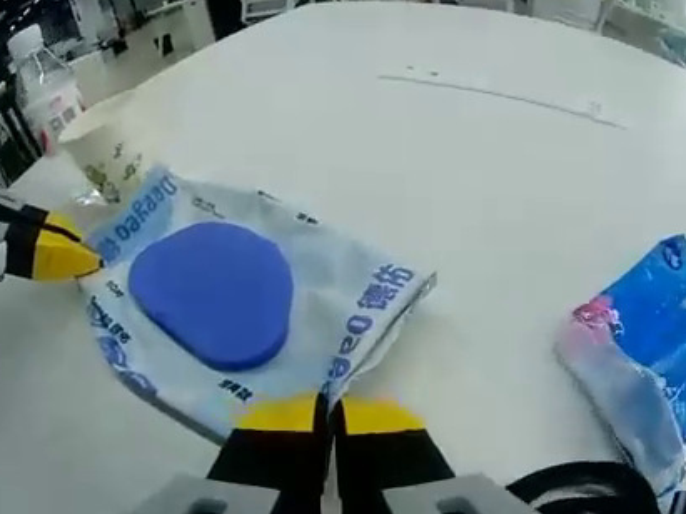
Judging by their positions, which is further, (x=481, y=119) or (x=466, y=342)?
(x=481, y=119)

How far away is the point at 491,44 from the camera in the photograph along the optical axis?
0.45 m

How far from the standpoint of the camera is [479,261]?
180 mm

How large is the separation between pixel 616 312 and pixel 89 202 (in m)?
0.40

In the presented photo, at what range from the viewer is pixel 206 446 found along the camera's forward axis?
0.13 metres

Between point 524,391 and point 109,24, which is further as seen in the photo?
point 109,24

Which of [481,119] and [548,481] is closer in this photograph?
[548,481]

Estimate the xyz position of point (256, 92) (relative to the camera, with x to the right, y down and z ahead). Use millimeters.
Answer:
(-101, -193, 373)

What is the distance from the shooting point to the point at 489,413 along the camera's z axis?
127mm

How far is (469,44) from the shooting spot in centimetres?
44.9

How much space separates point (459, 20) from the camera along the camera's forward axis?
1.860 ft

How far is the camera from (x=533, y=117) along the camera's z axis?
0.923 ft

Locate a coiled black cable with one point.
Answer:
[608,509]

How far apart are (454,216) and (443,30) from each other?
0.49 m

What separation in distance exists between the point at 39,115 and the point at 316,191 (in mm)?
241

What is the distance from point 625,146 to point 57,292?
1.639 ft

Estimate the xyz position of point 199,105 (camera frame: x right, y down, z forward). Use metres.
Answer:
(-0.174, -0.183, 0.376)

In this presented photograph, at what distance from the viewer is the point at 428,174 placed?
0.23 meters

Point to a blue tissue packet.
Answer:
(663, 351)
